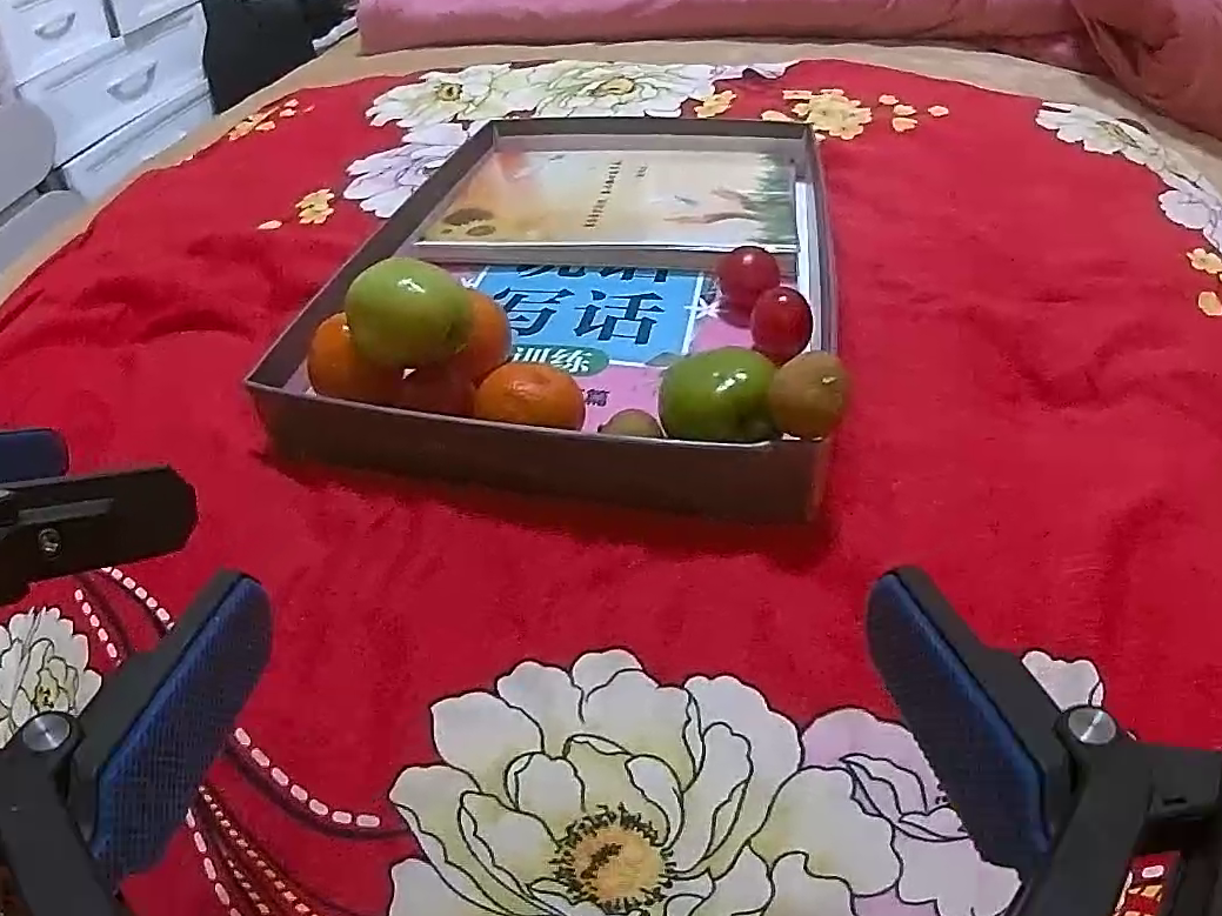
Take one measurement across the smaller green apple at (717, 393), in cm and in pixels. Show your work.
Physical size ≈ 3.1 cm
Edges: (715, 441), (719, 349)
Size in the image = sqrt((719 - 715)^2 + (441 - 349)^2) = 92 px
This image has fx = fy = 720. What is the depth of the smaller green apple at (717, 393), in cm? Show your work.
Depth = focal length * physical size / size in the image = 720 * 3.1 / 92 = 24.3 cm
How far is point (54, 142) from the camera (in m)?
1.08
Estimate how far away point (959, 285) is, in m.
0.31
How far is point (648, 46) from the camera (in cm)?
75.0
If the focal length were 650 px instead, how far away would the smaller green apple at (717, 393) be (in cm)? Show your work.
Depth = focal length * physical size / size in the image = 650 * 3.1 / 92 = 21.9 cm
